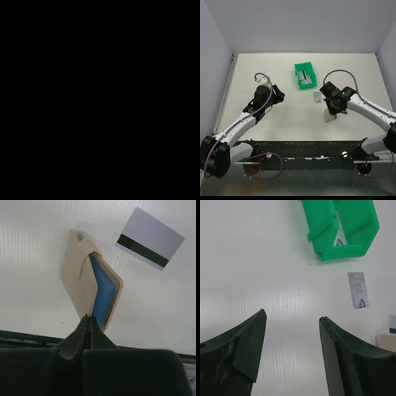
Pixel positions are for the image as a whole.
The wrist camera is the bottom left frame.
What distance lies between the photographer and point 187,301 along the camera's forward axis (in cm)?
28.3

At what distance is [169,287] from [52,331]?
212 mm

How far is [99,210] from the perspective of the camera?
0.630 ft

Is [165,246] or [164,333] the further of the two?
[164,333]

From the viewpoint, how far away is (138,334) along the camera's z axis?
12.18 inches

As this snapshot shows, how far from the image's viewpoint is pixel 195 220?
0.213 metres

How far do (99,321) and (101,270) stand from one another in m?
0.046

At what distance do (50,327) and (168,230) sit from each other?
23.4 centimetres

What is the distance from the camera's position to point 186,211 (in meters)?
0.206

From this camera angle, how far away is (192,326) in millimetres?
317

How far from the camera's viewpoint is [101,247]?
216 millimetres

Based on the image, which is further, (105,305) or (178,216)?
(178,216)

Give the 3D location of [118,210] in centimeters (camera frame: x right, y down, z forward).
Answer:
(2.5, -10.7, 19.5)

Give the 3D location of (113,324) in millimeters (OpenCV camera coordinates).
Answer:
(28, 46, 288)

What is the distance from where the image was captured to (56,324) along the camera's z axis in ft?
0.896

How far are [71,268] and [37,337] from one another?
16.7cm

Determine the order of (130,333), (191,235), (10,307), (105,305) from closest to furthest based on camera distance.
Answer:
(105,305) → (191,235) → (10,307) → (130,333)
